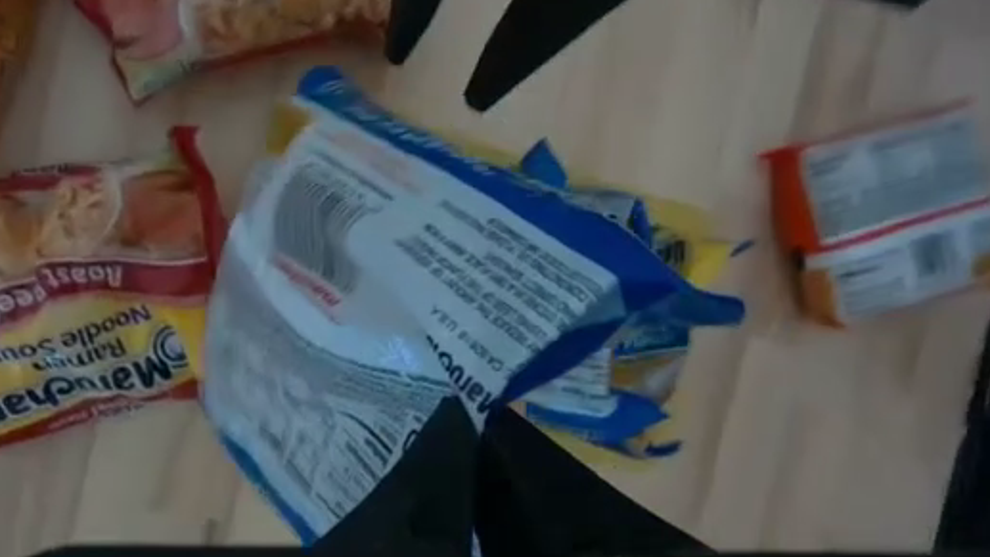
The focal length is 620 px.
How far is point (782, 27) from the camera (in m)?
0.363
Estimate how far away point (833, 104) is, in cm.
37.7
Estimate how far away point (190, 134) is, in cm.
25.7
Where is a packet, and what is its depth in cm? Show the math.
Pixel: (56, 267)
Edges: (33, 171), (96, 416)
Size in pixels = √((96 - 33)² + (416 - 171)²) = 253 px
Physical size ≈ 10.4 cm
Distance from the camera = focal length × physical size / size in pixels = 620 × 10.4 / 253 = 25.5 cm
